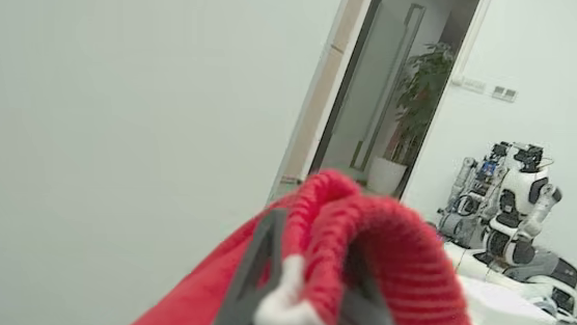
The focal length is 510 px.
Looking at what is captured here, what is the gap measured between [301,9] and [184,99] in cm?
32.0

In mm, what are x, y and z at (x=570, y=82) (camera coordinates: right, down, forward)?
(2017, -573, 3623)

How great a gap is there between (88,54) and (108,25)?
4.8cm

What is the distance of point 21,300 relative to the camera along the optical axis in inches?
27.89

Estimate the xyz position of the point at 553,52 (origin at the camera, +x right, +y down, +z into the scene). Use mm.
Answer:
(1942, -804, 3720)

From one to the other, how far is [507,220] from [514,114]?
4.462 ft

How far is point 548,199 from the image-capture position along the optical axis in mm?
2670

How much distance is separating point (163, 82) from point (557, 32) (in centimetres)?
372.6

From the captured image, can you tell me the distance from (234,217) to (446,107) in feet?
11.076

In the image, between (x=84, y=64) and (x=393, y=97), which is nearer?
(x=84, y=64)

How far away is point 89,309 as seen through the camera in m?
0.822

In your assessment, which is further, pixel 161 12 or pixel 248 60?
pixel 248 60

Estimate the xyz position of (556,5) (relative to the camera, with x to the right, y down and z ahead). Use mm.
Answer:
(1966, -1146, 3738)

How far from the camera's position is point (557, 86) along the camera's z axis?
3.675 m

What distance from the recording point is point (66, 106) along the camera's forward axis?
67.4 centimetres

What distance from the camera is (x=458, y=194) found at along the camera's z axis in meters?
3.899

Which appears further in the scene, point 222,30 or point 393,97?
point 393,97

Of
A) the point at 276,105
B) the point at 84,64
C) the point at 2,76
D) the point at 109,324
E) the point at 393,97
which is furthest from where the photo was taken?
the point at 393,97

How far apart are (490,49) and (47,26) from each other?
3.840 m

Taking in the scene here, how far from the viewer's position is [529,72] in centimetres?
377.6

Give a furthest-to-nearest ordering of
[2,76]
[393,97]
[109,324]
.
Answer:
[393,97] → [109,324] → [2,76]

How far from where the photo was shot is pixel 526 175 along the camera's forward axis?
8.991 feet

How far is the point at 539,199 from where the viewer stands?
268.1 centimetres
